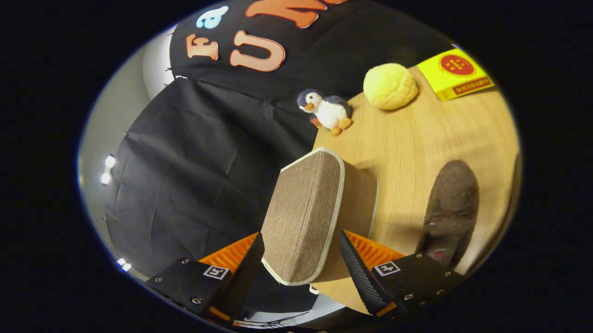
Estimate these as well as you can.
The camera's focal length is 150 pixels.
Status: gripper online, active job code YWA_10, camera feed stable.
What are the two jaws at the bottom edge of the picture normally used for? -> They are normally used for gripping and picking up objects.
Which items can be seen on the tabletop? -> There is a plush penguin, a fuzzy yellow ball-like object, a yellow and red box, a brown fabric box with pale trim, and a dark brown shoe-like item.
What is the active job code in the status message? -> The active job code is YWA_10.
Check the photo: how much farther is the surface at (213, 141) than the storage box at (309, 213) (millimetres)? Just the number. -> 633
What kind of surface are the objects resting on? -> They are resting on a light wood-grain tabletop.
